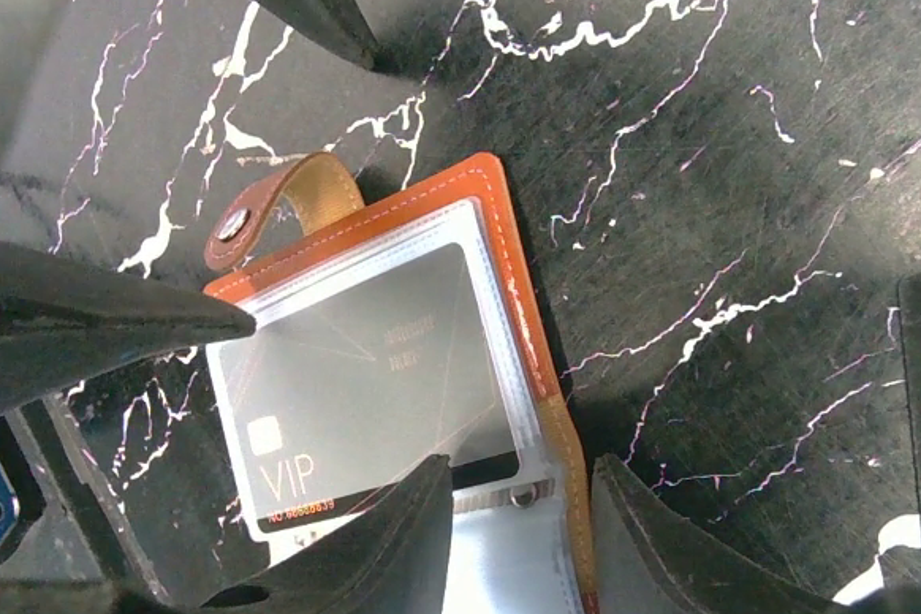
> Tell me if the strap at pixel (315, 184) is further right than the fingers. Reply YES or NO.
NO
> What forward advance puts the fingertips level with the strap at pixel (315, 184) in cm? Leave out the unit.
6.7
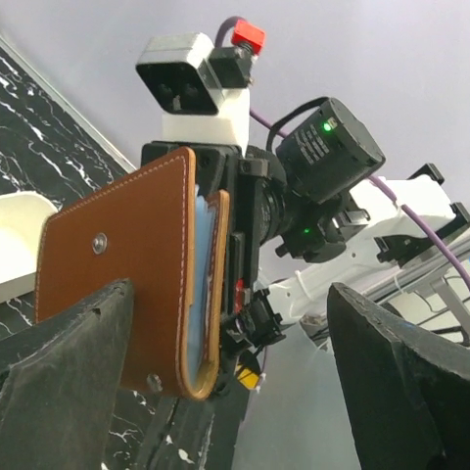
> Tell me if the wallet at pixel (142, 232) is further right than the fingers. Reply YES or NO.
NO
> What forward advance puts the fingertips level with the wallet in cm? Leave out the unit.
1.8
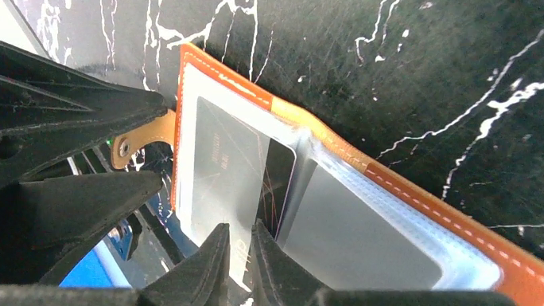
> Tell me if the wallet is further right than the fingers. Reply YES or NO.
YES
> What forward advance puts the fingertips level with the wallet in cm? Leave out the unit.
0.7
